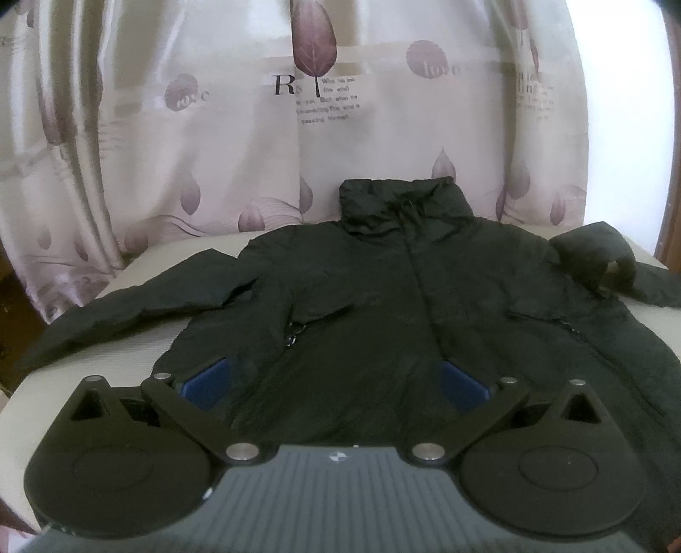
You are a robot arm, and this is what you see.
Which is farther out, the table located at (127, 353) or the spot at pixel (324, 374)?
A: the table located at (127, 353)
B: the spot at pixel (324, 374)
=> A
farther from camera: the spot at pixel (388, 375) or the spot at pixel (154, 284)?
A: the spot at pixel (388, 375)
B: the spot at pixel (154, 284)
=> B
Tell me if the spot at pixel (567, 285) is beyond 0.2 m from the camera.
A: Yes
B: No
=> A
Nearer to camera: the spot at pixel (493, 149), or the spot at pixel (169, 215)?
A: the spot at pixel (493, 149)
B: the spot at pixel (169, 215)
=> A
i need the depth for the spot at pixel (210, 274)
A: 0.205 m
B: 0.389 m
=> B
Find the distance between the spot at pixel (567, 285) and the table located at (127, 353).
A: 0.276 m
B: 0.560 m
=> B
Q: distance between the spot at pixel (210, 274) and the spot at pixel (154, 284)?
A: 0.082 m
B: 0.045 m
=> A
